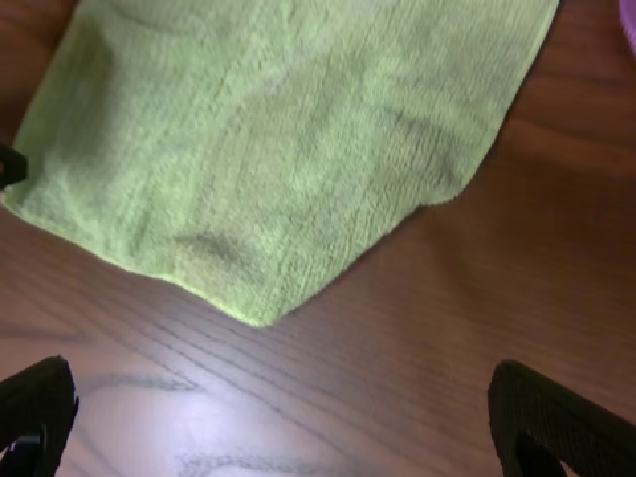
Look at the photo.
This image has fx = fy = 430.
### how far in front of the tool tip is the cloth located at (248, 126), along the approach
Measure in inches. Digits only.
7.7

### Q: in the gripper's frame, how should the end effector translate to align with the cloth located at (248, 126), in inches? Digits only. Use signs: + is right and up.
(-0.7, 0.9)

